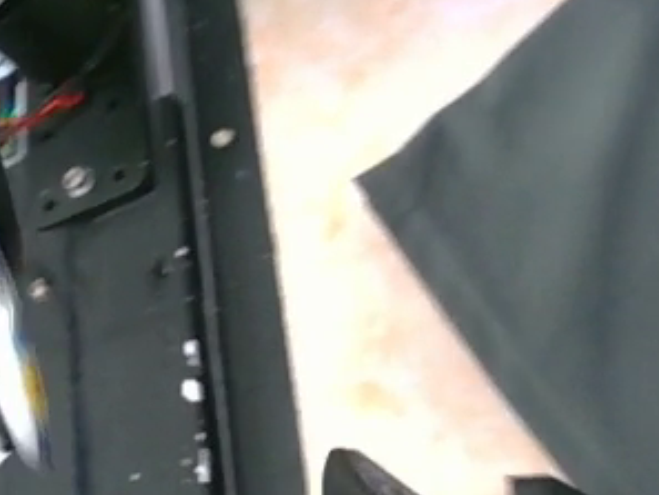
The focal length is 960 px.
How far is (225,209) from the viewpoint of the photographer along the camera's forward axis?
1.392 feet

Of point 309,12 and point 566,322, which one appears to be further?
point 309,12

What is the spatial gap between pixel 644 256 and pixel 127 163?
0.222 metres

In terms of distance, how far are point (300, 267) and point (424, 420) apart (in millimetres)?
82

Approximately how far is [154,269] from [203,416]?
7.3 centimetres

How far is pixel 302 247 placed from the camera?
1.287ft

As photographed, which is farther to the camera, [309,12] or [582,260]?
[309,12]

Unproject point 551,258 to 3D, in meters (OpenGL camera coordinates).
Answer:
(0.073, -0.005, -0.344)

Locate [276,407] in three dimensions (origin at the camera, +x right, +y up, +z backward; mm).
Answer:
(-22, -63, -377)

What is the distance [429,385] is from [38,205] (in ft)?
0.704

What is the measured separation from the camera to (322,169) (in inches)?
15.83

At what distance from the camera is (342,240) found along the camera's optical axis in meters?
0.385

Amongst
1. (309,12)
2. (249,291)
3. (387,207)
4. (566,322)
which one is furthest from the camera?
(309,12)

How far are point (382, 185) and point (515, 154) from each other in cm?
4.7

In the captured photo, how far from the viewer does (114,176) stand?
0.437 meters

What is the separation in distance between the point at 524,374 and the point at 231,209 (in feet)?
0.497

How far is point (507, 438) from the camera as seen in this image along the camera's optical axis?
0.330 metres

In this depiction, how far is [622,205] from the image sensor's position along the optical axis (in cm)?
34.2

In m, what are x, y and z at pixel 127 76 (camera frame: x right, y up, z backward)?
(-0.097, 0.081, -0.456)

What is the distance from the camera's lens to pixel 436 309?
358 millimetres

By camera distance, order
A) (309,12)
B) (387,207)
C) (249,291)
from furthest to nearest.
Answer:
(309,12), (249,291), (387,207)

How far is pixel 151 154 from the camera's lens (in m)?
0.435
